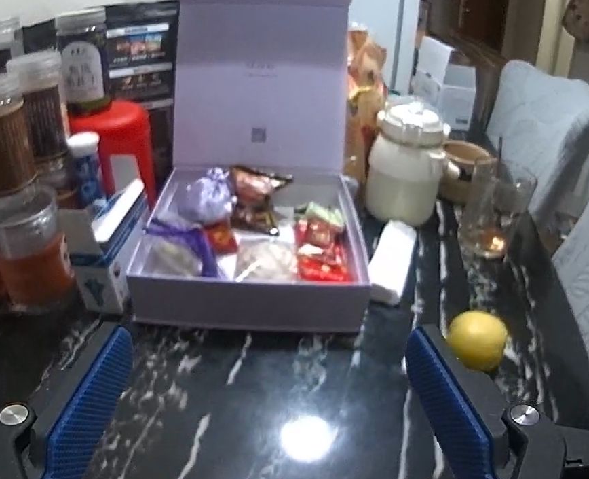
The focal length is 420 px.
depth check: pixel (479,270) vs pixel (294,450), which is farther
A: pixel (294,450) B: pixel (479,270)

B

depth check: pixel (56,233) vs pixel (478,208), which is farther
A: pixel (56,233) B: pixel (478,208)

B

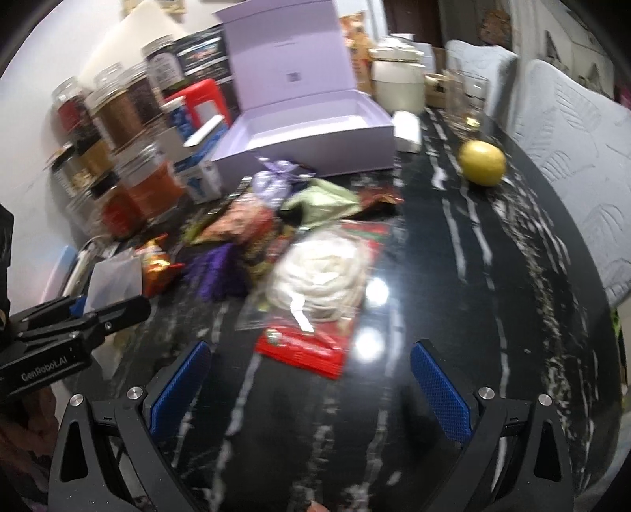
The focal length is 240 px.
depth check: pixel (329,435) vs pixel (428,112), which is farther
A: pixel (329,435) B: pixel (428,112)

B

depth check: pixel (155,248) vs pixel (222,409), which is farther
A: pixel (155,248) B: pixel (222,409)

A

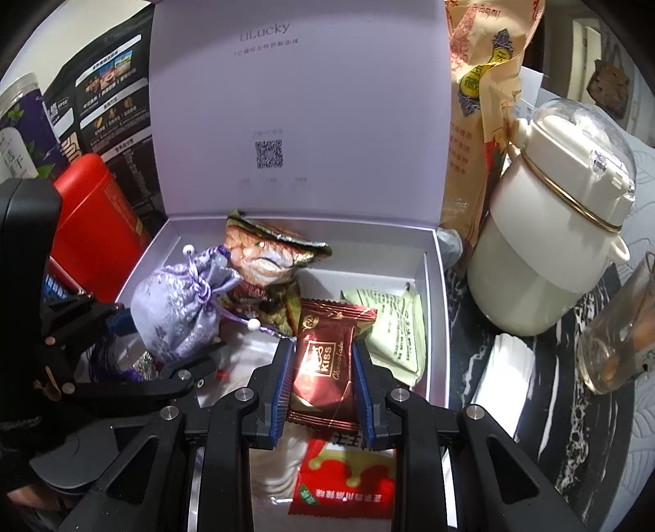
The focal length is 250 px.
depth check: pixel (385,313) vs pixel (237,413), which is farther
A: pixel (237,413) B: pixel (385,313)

B

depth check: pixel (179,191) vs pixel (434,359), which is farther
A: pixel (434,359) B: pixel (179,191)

B

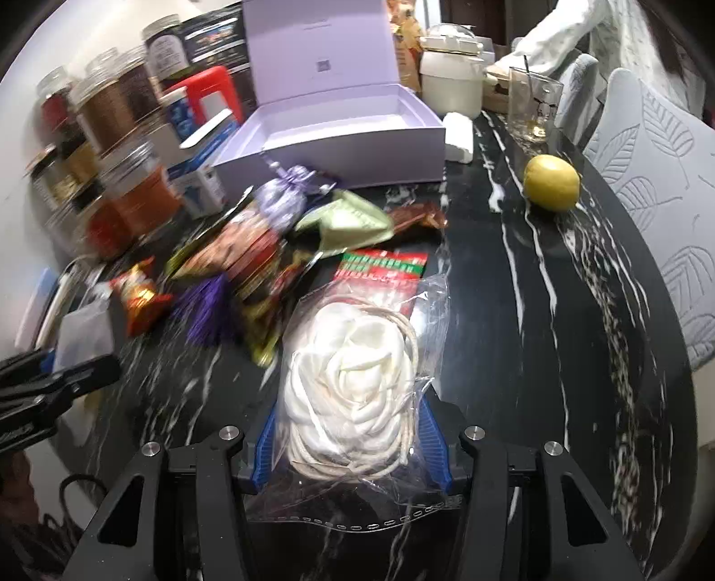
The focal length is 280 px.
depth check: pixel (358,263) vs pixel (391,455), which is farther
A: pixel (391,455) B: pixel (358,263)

B

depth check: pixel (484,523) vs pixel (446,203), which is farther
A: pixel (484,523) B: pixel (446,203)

B

